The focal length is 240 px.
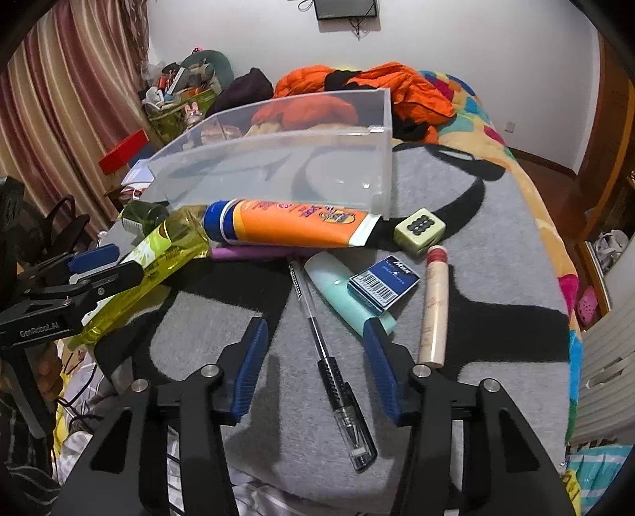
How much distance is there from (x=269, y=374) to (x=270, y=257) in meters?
0.088

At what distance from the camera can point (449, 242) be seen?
0.170m

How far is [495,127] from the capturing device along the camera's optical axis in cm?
127.1

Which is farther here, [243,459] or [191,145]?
[191,145]

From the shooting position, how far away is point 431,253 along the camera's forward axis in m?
0.154

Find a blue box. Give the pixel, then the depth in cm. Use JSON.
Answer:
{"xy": [383, 282], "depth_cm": 14.0}

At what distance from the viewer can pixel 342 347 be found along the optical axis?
0.137 m

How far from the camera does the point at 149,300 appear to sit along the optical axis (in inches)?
7.19

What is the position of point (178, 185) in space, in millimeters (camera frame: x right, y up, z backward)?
(-148, 87, -233)

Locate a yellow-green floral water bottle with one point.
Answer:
(167, 250)

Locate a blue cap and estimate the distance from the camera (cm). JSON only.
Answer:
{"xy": [215, 221], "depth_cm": 18.4}

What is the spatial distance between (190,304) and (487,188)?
0.289 meters

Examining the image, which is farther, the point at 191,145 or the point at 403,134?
the point at 403,134

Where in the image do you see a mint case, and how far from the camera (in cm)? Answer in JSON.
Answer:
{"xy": [341, 294], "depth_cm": 14.3}

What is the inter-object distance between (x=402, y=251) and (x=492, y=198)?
118 millimetres

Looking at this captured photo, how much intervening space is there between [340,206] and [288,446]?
0.179m

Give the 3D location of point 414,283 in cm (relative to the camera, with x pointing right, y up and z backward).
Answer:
(6.5, -1.3, -14.6)

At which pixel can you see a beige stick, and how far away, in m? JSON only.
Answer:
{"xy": [435, 306], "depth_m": 0.131}

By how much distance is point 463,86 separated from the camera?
68.3cm

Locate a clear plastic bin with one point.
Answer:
(326, 159)

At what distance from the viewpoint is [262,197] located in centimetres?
22.3

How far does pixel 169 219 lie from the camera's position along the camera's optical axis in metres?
0.176

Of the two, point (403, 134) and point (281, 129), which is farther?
point (403, 134)
